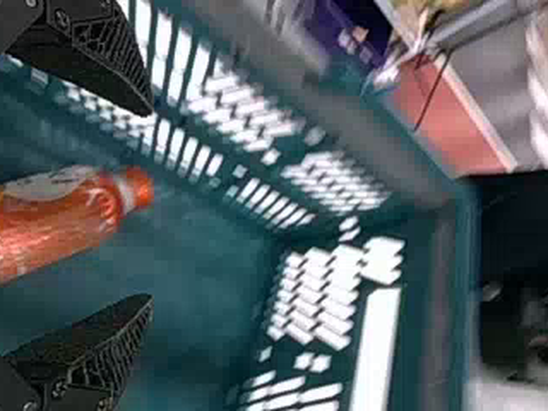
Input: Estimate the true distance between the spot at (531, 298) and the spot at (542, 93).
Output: The spot at (542, 93) lies at a distance from the spot at (531, 298) of about 315.5 centimeters.
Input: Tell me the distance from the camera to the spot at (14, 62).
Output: The range from the camera to the spot at (14, 62) is 29.8 centimeters.
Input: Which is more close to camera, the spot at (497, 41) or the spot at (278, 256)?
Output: In this photo, of the spot at (497, 41) and the spot at (278, 256), the one closer to the camera is the spot at (278, 256).
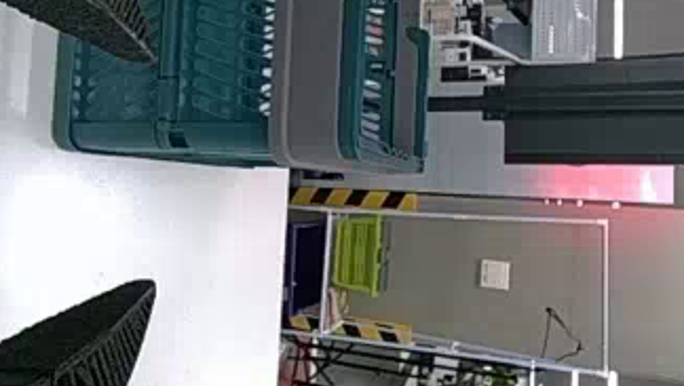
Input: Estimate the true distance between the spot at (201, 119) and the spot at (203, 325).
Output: The spot at (203, 325) lies at a distance from the spot at (201, 119) of about 32.6 centimeters.
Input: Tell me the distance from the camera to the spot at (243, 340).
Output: The range from the camera to the spot at (243, 340) is 65.1 centimeters.
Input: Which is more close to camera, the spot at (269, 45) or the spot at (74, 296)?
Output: In this photo, of the spot at (269, 45) and the spot at (74, 296), the one closer to the camera is the spot at (269, 45).
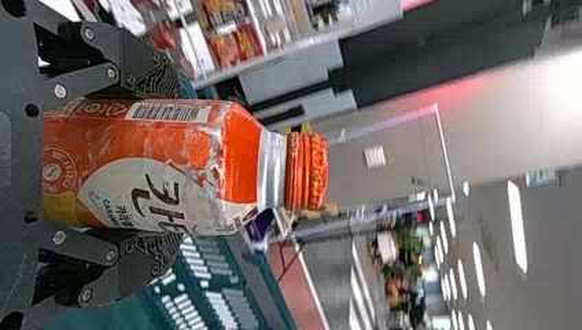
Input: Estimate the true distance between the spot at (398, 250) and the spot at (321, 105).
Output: The spot at (321, 105) lies at a distance from the spot at (398, 250) of about 392.1 centimeters.
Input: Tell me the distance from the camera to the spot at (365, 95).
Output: The range from the camera to the spot at (365, 95) is 129.6 centimeters.
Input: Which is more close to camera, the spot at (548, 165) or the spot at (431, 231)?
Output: In this photo, of the spot at (548, 165) and the spot at (431, 231), the one closer to the camera is the spot at (548, 165).
